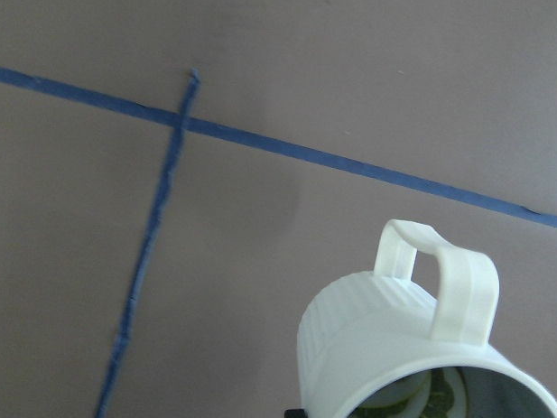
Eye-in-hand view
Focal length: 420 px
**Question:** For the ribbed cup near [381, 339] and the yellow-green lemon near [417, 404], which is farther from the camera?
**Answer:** That would be the yellow-green lemon.

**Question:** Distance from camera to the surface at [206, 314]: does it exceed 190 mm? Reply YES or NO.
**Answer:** YES

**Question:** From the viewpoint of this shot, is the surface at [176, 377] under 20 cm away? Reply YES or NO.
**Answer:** NO

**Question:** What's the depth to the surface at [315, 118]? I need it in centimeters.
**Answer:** It's about 30.7 cm away.

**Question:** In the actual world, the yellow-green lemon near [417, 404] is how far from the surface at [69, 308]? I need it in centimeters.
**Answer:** About 23.4 cm apart.

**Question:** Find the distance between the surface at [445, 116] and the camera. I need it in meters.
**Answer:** Close to 0.326 m.

